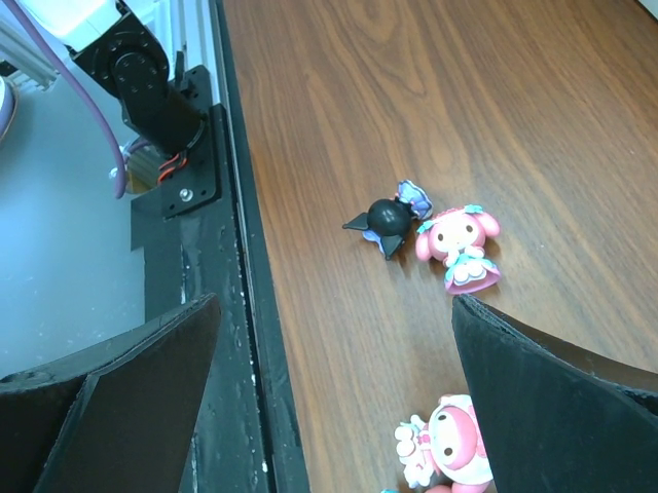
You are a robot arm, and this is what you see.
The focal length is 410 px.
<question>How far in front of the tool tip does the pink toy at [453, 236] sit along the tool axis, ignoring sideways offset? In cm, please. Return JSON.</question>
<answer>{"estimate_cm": 10.0}</answer>
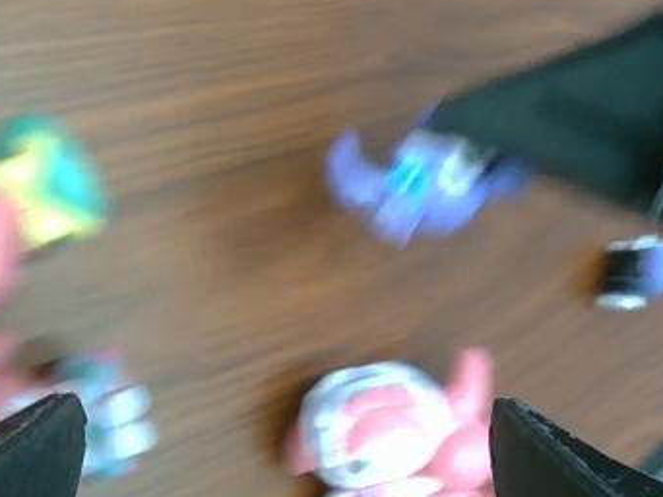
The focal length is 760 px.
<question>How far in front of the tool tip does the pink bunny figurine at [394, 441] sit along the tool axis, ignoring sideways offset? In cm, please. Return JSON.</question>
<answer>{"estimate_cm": 5.4}</answer>
